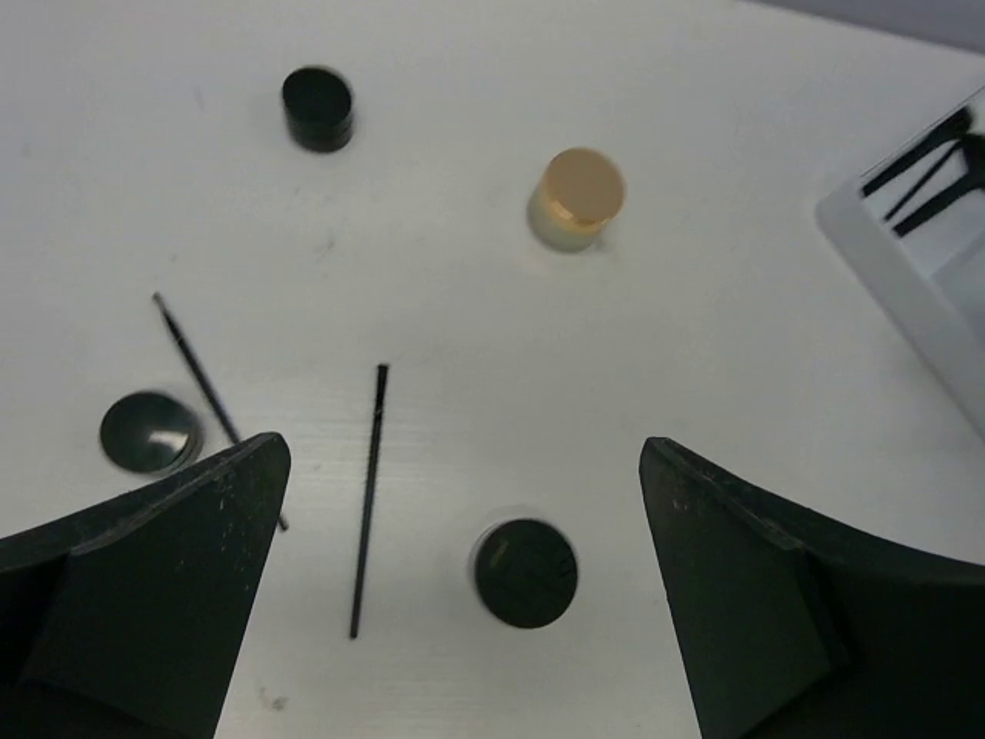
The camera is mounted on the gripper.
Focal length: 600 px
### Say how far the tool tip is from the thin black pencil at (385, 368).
240 millimeters

